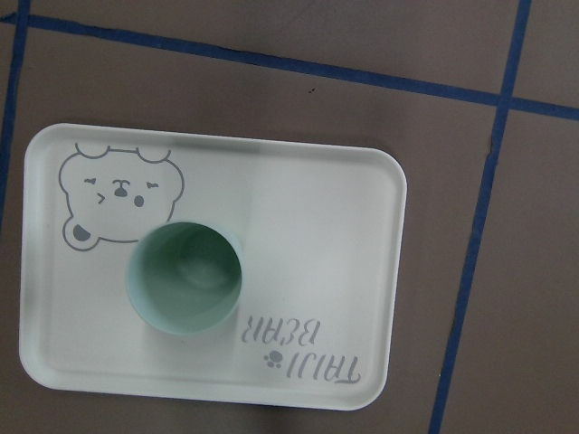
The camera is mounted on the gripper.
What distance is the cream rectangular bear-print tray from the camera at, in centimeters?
35.2
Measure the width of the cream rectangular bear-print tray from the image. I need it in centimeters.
31.1
